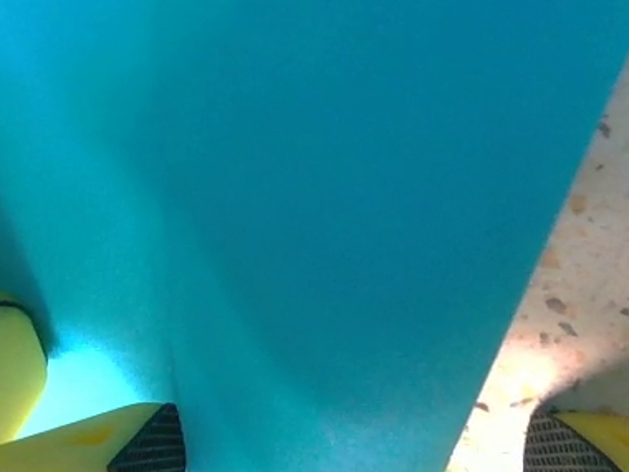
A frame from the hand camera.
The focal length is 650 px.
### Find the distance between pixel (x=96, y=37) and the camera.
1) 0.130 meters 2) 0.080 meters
2

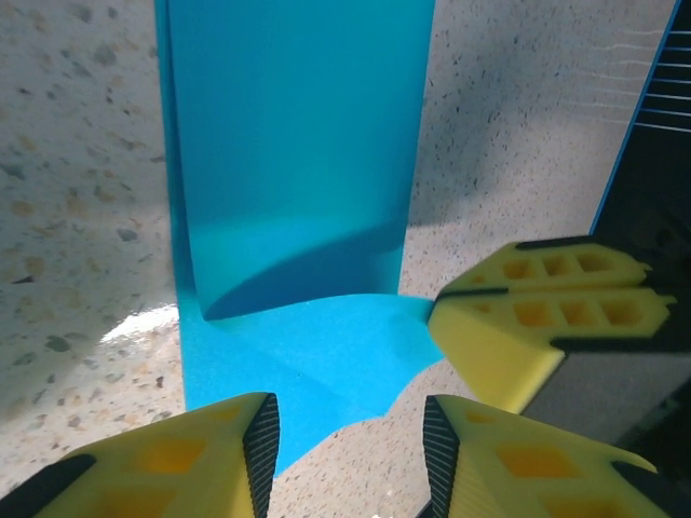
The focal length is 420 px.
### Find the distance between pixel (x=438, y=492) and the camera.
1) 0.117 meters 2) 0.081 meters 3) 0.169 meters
2

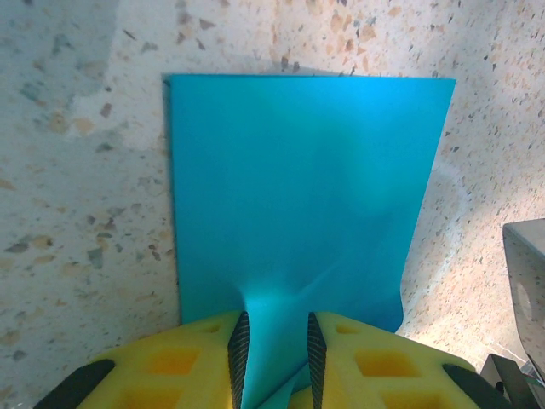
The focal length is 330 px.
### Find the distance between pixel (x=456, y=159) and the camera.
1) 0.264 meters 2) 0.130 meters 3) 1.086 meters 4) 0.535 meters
2

